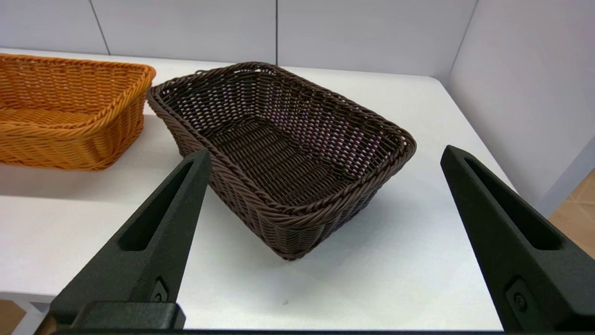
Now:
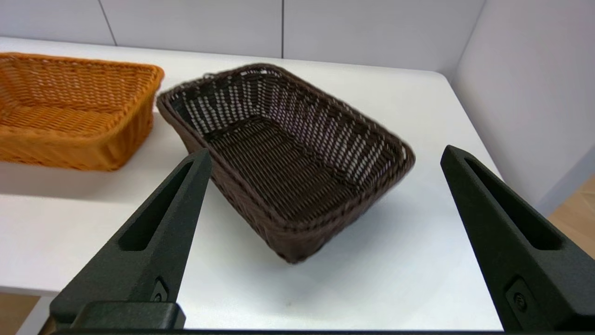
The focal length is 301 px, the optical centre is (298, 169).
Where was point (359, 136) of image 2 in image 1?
[356, 128]
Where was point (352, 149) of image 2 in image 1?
[350, 142]
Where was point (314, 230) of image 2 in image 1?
[312, 212]
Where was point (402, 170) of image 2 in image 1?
[404, 156]
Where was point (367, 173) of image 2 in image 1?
[366, 165]
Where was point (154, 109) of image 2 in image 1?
[145, 108]
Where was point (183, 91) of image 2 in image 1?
[174, 87]
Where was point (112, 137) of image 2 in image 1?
[98, 130]
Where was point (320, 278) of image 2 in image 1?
[320, 275]
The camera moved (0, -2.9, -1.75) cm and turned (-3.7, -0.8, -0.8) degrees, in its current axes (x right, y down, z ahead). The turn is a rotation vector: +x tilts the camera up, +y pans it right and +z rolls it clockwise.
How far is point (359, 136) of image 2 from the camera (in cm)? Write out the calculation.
Match in image 1: (356, 128)
Lens distortion: small
Corrected for the turn = (356, 128) rotated by (3.7, 0.8, 0.8) degrees = (362, 109)
Shift in y = 109 - 136 = -27 px
Pixels from centre = 109 - 169 = -60 px
Depth = (focal length * move down - pixels from centre * move ahead) / shift = (301 * (-2.9) - (-60) * (-1.75)) / (-27) = (-872.9 - 105) / (-27) = -977.9 / (-27) = 36.2 cm
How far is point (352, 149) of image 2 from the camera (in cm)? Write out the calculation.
Match in image 1: (350, 142)
Lens distortion: small
Corrected for the turn = (350, 142) rotated by (3.7, 0.8, 0.8) degrees = (355, 123)
Shift in y = 123 - 149 = -26 px
Pixels from centre = 123 - 169 = -46 px
Depth = (focal length * move down - pixels from centre * move ahead) / shift = (301 * (-2.9) - (-46) * (-1.75)) / (-26) = (-872.9 - 80.5) / (-26) = -953.4 / (-26) = 36.7 cm
